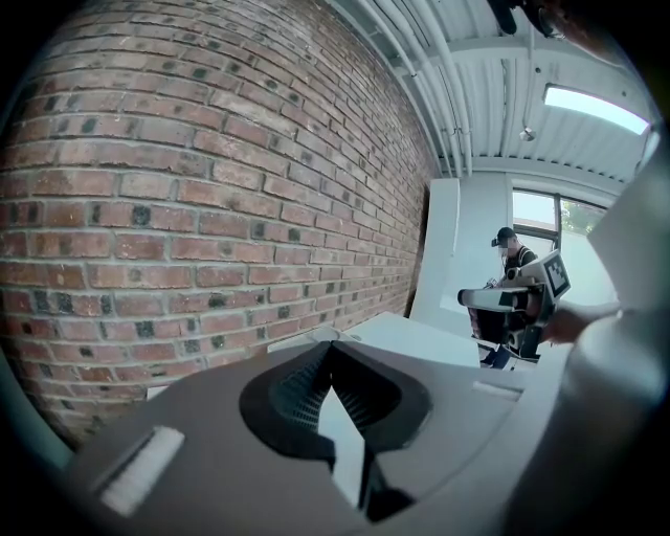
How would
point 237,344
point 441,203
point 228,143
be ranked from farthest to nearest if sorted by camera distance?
point 441,203 > point 237,344 > point 228,143

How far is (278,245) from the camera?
41.5 cm

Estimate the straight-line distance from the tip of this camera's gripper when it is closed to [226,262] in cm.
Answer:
33.6

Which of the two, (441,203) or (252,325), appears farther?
(441,203)

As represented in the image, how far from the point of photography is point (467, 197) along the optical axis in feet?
6.54

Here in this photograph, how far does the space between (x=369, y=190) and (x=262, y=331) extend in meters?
0.70

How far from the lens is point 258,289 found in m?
0.39

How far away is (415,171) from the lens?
1.09 m

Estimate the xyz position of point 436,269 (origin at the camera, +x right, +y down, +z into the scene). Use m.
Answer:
(0.924, 0.030, 1.269)

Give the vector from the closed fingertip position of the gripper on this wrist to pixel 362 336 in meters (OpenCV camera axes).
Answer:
(0.132, 0.275, 0.584)

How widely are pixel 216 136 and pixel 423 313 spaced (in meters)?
1.72

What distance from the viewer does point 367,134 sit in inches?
23.34

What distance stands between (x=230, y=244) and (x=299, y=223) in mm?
200

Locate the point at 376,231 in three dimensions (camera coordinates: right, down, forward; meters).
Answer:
(0.220, -0.174, 0.772)

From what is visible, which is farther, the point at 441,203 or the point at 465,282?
the point at 465,282

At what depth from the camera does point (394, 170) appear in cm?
82.1

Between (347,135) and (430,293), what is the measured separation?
1.38 meters

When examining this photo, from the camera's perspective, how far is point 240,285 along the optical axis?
35.7cm

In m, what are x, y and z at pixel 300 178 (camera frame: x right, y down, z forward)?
(-0.092, -0.254, 0.418)

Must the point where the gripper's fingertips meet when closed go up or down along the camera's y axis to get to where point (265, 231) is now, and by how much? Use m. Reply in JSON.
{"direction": "up", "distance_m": 0.141}

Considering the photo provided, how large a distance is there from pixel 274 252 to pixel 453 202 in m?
1.54

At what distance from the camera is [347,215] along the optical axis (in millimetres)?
590

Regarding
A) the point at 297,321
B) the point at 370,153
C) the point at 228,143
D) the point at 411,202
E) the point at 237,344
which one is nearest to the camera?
the point at 228,143

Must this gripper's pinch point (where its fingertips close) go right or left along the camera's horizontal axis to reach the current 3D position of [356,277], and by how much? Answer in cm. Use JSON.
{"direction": "right", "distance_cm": 10.0}

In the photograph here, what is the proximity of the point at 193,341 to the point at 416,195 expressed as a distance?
1.57 metres

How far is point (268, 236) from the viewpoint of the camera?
0.39m
